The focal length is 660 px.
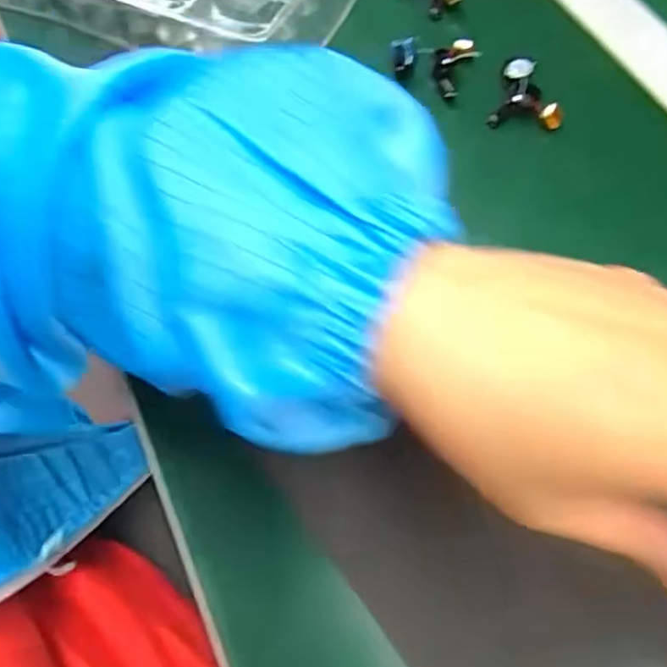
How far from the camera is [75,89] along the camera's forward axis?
0.19m

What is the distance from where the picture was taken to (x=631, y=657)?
0.22m

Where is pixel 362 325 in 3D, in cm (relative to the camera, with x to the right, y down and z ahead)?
(0.7, -0.2, 14.3)

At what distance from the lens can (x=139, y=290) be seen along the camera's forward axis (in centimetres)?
16.2

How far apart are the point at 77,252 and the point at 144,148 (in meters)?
0.04

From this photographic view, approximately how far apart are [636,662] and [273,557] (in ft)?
0.44

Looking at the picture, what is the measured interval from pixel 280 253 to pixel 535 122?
231 millimetres

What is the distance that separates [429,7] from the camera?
373mm

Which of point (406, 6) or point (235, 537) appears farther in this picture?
point (406, 6)

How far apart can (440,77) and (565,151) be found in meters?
0.08

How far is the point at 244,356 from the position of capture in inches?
5.81

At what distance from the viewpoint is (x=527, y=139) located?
1.079ft

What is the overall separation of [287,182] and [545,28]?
0.925 feet

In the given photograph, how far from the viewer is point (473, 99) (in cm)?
33.6

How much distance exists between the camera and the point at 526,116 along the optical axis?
0.33 meters

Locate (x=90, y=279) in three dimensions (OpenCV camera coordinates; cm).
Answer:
(-6.9, -1.6, 19.5)

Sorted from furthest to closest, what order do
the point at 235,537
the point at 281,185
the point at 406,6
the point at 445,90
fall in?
the point at 406,6
the point at 445,90
the point at 235,537
the point at 281,185

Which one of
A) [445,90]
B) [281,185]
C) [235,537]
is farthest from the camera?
[445,90]

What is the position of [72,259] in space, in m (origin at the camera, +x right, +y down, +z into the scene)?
(-0.073, -0.021, 0.194)

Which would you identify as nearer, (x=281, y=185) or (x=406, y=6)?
(x=281, y=185)

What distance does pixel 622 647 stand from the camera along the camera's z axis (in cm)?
22.0

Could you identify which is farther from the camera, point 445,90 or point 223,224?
point 445,90

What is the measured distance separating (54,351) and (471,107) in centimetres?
23.0
